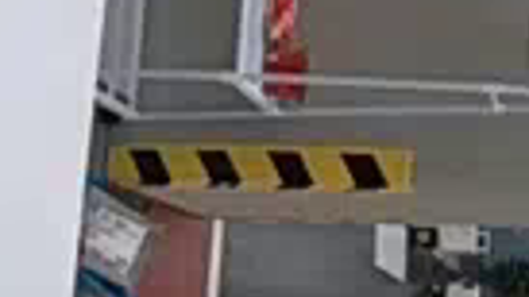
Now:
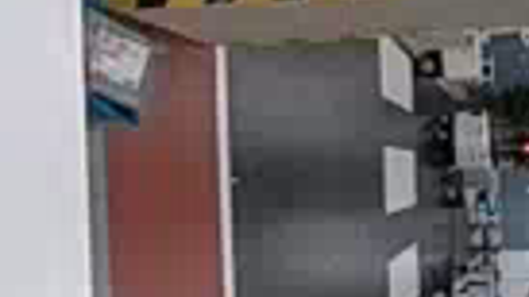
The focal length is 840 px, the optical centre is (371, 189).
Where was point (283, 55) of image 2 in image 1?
[281, 228]
